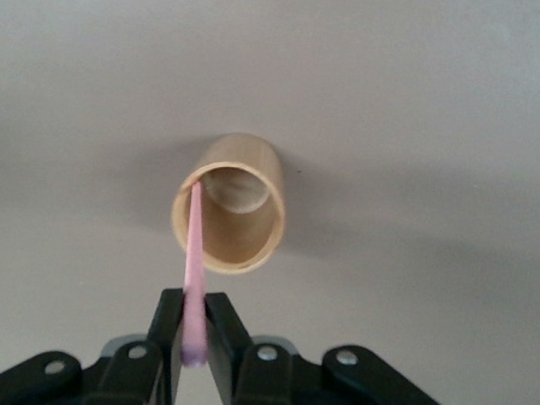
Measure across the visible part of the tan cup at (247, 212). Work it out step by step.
Physical span ≈ 8.0 cm
Opposite edges: (191, 172), (281, 237)
Span in the image = √((281 − 191)² + (237 − 172)²) = 111 px
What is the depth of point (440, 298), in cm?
46.3
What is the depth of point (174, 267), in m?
0.480
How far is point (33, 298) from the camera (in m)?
0.503
